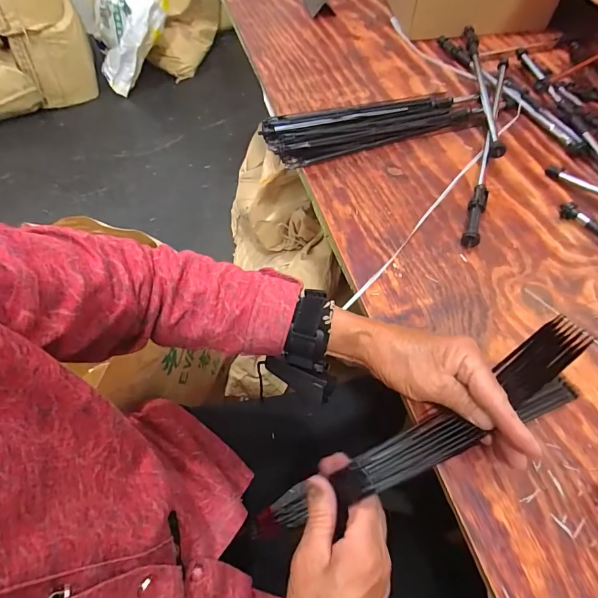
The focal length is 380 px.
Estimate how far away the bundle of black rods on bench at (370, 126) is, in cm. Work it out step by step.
Endpoints: (266, 144), (482, 113)
Actual span ≈ 31.6 cm
Span in pixels = √((482 - 266)² + (144 - 113)²) = 218 px
Depth = focal length × actual span / span in pixels = 380 × 31.6 / 218 = 55.1 cm
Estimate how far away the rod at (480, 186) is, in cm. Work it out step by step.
Endpoints: (504, 60), (468, 248)
Actual span ≈ 26.9 cm
Span in pixels = √((504 - 468)² + (248 - 60)²) = 191 px
Depth = focal length × actual span / span in pixels = 380 × 26.9 / 191 = 53.5 cm
